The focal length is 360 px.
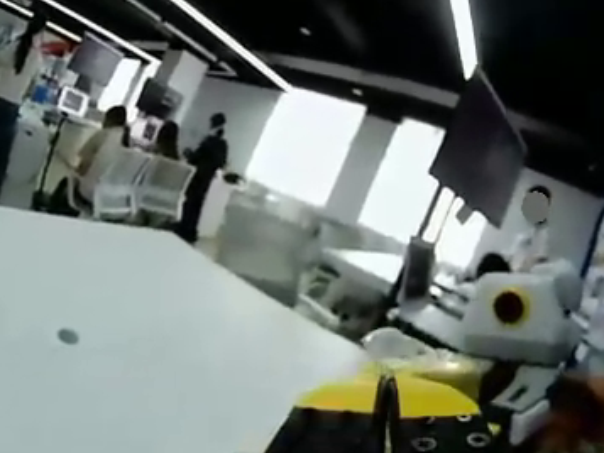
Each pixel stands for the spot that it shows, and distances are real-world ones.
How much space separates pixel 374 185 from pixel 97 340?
4771mm

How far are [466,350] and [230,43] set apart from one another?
5010 millimetres

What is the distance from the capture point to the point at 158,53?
19.545 feet

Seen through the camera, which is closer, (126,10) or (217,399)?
(217,399)

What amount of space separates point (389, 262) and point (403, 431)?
3.128 meters

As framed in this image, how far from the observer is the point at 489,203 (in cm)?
113.4

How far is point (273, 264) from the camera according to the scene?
5.659ft

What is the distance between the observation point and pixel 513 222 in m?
3.886

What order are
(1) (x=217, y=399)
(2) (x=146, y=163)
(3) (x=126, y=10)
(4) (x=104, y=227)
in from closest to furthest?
(1) (x=217, y=399), (4) (x=104, y=227), (2) (x=146, y=163), (3) (x=126, y=10)

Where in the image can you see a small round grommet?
(68, 337)

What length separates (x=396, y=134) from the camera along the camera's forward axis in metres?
4.974

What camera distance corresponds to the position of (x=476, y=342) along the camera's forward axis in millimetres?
214

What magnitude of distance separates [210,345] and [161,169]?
2596 millimetres

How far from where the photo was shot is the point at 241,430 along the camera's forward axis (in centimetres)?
46.6

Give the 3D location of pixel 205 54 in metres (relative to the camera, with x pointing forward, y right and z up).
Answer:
(5.734, -1.866, 2.957)

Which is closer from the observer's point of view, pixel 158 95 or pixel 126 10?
pixel 158 95

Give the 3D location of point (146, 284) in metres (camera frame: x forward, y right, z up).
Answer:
(0.816, -0.388, -0.142)

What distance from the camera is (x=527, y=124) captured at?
3.279 metres
